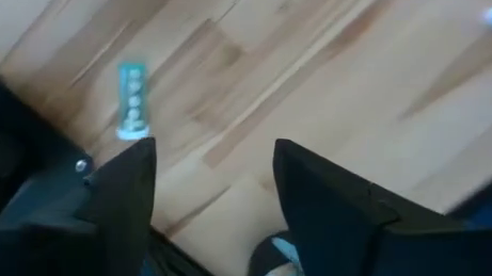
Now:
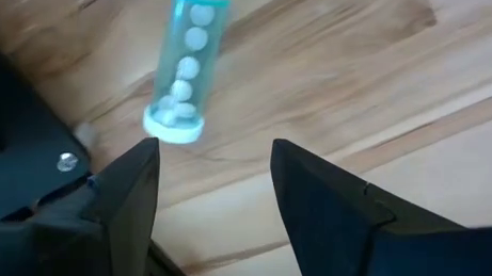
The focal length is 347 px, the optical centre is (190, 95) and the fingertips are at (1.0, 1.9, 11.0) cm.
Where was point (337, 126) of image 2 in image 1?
[221, 114]
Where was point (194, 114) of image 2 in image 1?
[143, 124]
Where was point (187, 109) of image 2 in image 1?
[139, 123]
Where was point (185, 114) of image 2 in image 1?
[138, 125]
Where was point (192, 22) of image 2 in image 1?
[131, 78]
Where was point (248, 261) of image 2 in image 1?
[202, 216]
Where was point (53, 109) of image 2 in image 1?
[70, 141]
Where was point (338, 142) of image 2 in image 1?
[225, 122]
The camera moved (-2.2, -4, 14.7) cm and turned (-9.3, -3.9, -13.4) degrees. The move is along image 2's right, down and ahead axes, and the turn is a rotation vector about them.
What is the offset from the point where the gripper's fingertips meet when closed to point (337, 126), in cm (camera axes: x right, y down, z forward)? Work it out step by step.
In image 1: (221, 114)
Lens distortion: small
With the camera's turn undone = (221, 114) rotated by (9.3, 3.9, 13.4) degrees = (246, 67)
Shift in x = 246 − 337 = -91 px
Pixels from centre = 246 − 190 = 56 px
Depth = (focal length × move right − pixels from centre × move ahead) / shift = (347 × (-2.2) − 56 × 14.7) / (-91) = (-763.4 − 823.2) / (-91) = -1586.6 / (-91) = 17.4 cm
Right of the camera = (x − centre x) × depth / focal length = (337 − 190) × 17.4 / 347 = 7.4 cm
Down from the camera = (y − centre y) × depth / focal length = (126 − 95) × 17.4 / 347 = 1.6 cm
From the fingertips = (right, down, depth) − fingertips = (7.4, 1.6, 17.4) − (1.0, 1.9, 11.0) = (6.4, -0.3, 6.4) cm
Would the fingertips close on that exact spot? no
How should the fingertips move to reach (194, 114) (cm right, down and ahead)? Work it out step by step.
In image 1: (143, 124)
Lens distortion: small
With the camera's turn undone = (143, 124) rotated by (9.3, 3.9, 13.4) degrees = (168, 59)
Shift in y = 59 − 114 = -55 px
Pixels from centre = 59 − 95 = -36 px
Depth = (focal length × move down − pixels from centre × move ahead) / shift = (347 × (-4) − (-36) × 14.7) / (-55) = (-1388 − (-529.2)) / (-55) = -858.8 / (-55) = 15.6 cm
Right of the camera = (x − centre x) × depth / focal length = (194 − 190) × 15.6 / 347 = 0.2 cm
Down from the camera = (y − centre y) × depth / focal length = (114 − 95) × 15.6 / 347 = 0.9 cm
From the fingertips = (right, down, depth) − fingertips = (0.2, 0.9, 15.6) − (1.0, 1.9, 11.0) = (-0.8, -1.0, 4.6) cm
Would the fingertips close on that exact spot? no
